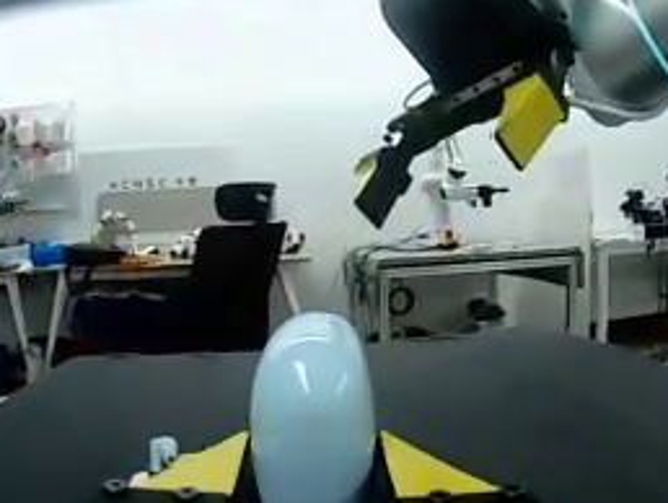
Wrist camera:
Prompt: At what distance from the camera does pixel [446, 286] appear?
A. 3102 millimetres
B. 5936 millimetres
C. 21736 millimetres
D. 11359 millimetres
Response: A.

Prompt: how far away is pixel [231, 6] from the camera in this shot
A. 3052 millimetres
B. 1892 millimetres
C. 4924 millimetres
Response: A.

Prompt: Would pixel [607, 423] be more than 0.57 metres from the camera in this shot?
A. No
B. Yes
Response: A.

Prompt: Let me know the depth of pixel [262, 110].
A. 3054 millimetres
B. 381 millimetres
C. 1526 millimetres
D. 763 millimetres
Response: A.

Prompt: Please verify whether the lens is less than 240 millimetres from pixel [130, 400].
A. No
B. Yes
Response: A.

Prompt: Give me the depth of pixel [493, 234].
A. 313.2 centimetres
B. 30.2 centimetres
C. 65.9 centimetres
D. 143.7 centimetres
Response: A.

